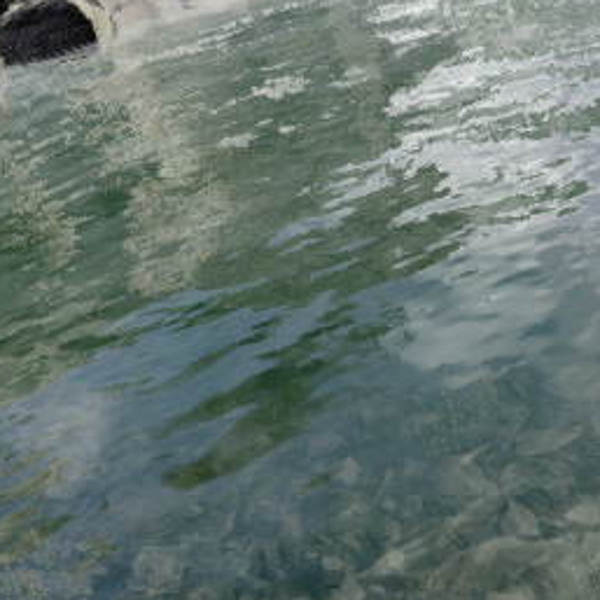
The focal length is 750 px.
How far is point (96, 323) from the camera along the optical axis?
13.9ft

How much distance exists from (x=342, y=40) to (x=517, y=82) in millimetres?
2658

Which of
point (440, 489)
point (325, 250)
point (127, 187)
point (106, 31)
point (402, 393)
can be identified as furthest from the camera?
point (106, 31)

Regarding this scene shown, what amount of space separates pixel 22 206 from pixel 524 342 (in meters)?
4.21

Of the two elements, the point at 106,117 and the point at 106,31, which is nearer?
the point at 106,117

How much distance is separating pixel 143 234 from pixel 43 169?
155 centimetres

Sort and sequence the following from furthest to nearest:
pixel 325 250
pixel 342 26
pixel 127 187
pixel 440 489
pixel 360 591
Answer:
pixel 342 26, pixel 127 187, pixel 325 250, pixel 440 489, pixel 360 591

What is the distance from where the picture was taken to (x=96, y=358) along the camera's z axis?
154 inches

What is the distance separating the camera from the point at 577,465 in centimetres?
250

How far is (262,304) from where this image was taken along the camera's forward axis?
4069mm

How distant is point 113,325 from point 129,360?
0.41 m

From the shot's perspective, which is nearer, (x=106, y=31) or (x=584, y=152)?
(x=584, y=152)

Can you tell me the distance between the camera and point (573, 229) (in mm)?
4010

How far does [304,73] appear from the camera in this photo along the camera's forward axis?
7.33 meters

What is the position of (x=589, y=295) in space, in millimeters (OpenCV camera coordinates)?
(1394, -24, 3406)

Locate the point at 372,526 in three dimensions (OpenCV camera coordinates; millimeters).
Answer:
(255, 745, 2497)

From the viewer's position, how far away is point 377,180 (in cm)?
527

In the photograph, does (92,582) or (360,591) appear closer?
(360,591)

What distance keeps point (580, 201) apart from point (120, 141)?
380 cm

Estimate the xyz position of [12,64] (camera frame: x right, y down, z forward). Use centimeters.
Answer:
(-366, -312, 1043)

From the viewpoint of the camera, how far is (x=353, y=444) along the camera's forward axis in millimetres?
2917

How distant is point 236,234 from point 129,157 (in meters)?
1.65

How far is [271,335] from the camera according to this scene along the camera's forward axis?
3768mm
